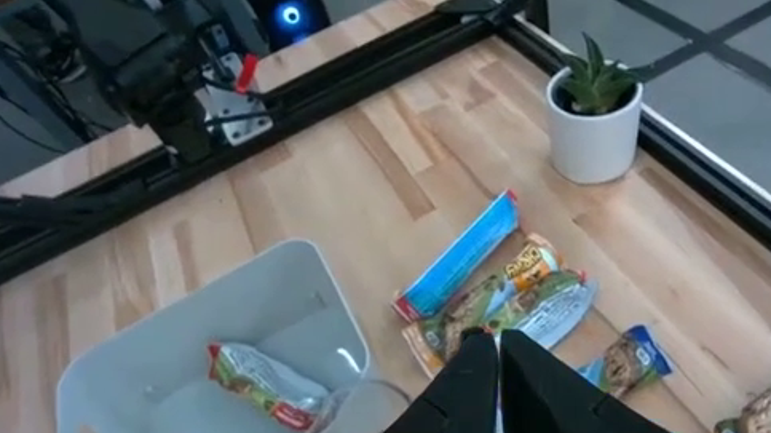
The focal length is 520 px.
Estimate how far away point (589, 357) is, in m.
0.364
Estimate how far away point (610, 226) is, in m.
0.425
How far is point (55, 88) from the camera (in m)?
1.366
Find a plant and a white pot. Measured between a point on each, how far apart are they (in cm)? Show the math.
Plant: pixel (599, 80), depth ≈ 40.3 cm
White pot: pixel (593, 138), depth ≈ 41.2 cm
Difference in the image plane ≈ 4.3 cm
Depth difference = 41.2 - 40.3 = 0.9 cm
Straight-line distance = sqrt(difference in the image plane^2 + depth difference^2) = sqrt(4.3^2 + 0.9^2) = 4.4 cm
